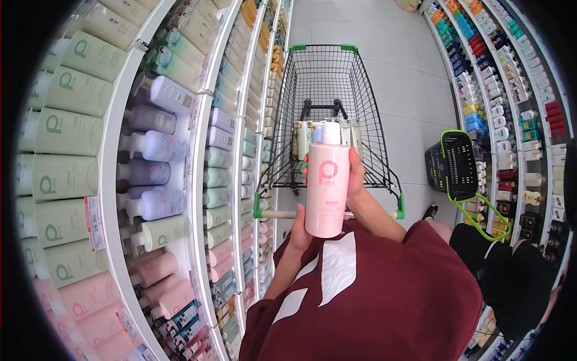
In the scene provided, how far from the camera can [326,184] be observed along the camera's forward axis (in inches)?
12.56

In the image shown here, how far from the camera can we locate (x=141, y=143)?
0.33m

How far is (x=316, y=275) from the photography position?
30.8cm

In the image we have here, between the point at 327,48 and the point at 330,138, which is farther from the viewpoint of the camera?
the point at 327,48

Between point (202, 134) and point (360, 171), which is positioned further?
point (202, 134)

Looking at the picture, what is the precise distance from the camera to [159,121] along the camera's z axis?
0.43 metres

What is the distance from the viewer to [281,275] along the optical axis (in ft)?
1.31

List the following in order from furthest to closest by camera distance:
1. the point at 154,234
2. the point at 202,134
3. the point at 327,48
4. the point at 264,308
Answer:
the point at 327,48 > the point at 202,134 > the point at 154,234 > the point at 264,308

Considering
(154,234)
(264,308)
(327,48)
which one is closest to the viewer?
(264,308)

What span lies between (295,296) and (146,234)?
0.40 meters

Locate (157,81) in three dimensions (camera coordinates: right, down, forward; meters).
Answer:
(-0.366, -0.268, 0.319)

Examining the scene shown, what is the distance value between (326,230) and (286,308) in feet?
0.56

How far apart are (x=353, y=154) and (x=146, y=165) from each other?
553 millimetres

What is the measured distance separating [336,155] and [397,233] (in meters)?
0.24

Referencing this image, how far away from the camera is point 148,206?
356mm

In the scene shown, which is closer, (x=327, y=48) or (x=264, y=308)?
(x=264, y=308)

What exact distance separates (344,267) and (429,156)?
4.788 feet

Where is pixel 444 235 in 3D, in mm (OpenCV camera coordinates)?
(984, 340, 905)

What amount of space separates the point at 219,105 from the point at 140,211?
1.619ft

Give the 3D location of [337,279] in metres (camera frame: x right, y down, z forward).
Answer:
(0.063, 0.147, 0.253)

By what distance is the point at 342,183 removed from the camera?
1.092 feet

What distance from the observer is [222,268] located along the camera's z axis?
69.1 cm

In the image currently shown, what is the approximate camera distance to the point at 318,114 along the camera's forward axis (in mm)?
1056
